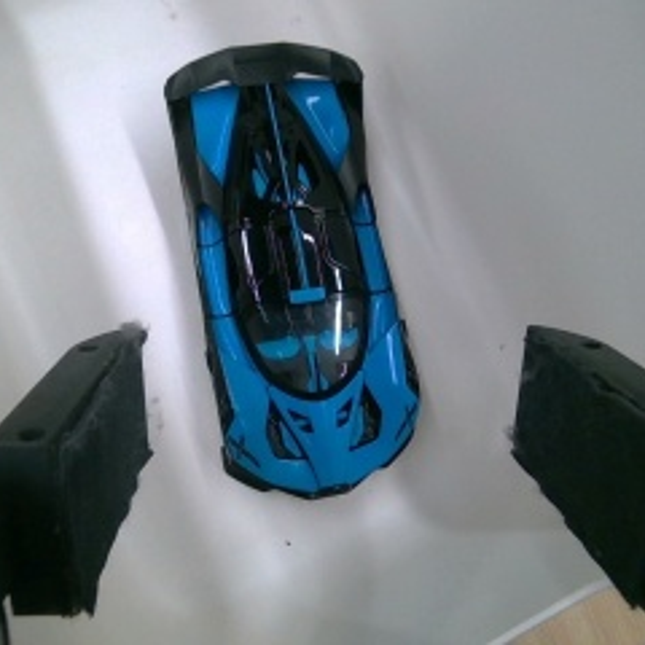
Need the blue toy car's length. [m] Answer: 0.152 meters
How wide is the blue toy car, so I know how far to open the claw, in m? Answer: 0.062 meters
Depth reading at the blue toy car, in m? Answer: 0.189 meters
